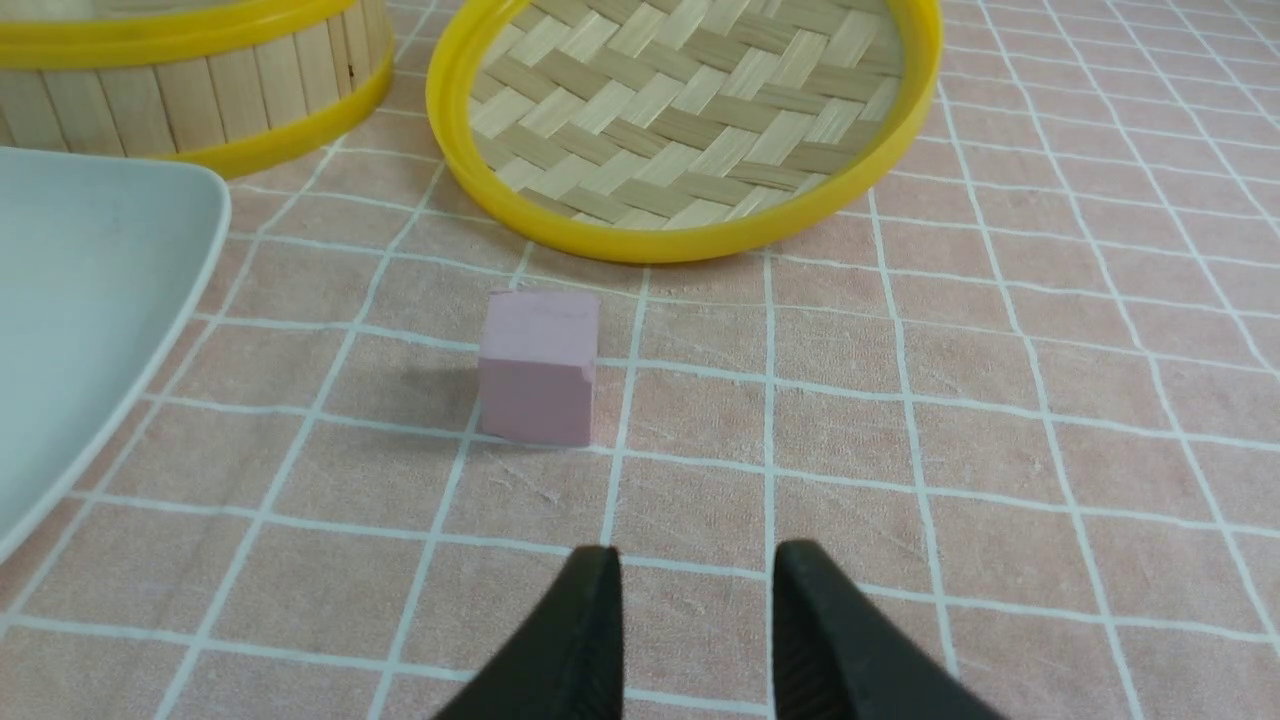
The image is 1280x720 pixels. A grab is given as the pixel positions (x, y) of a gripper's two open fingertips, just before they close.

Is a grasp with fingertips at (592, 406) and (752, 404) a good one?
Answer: No

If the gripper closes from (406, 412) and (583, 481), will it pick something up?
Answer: No

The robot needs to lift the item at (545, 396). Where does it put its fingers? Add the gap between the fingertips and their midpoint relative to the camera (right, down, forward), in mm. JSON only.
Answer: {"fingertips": [[453, 383], [628, 393]], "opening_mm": 56, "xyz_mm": [-38, 4, 290]}

